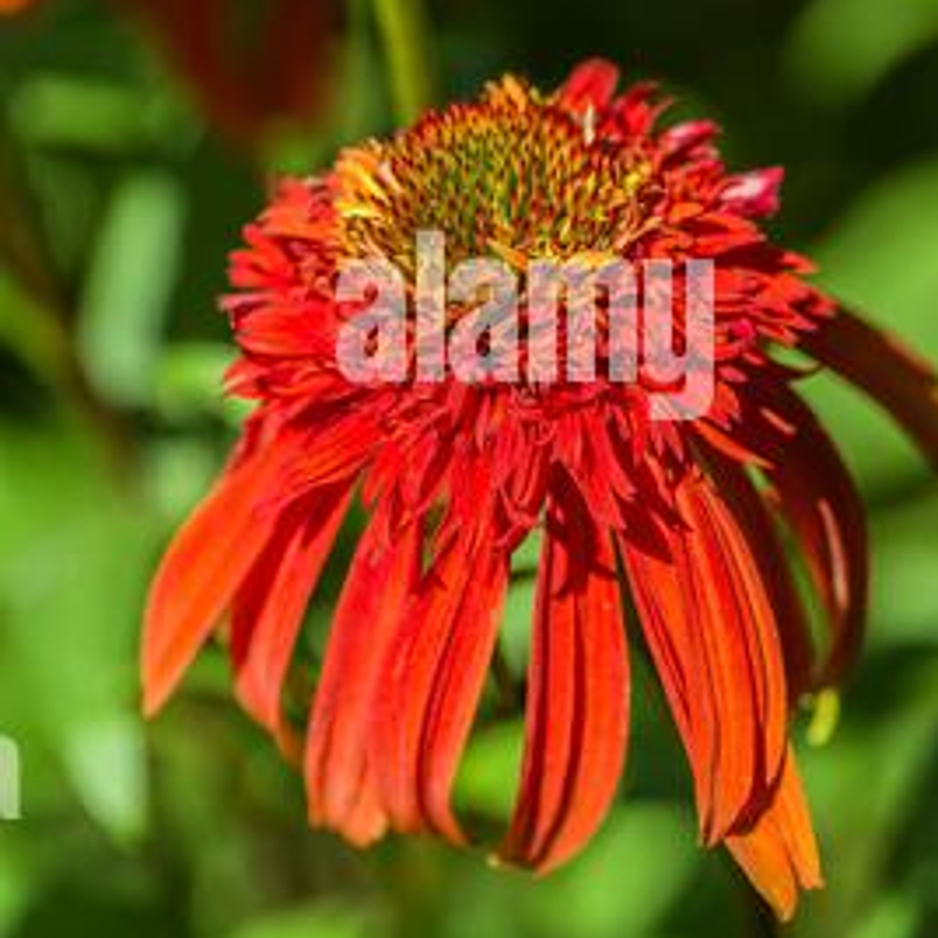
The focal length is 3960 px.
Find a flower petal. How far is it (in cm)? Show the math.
Location: (572, 694)
Edges: (551, 869), (575, 495)
Size in pixels = √((575 − 551)² + (869 − 495)²) = 375 px
Physical size ≈ 3.4 cm
Depth = focal length × physical size / size in pixels = 3960 × 3.4 / 375 = 35.9 cm
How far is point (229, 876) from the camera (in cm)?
51.9
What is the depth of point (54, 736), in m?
0.438
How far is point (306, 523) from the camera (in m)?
0.375
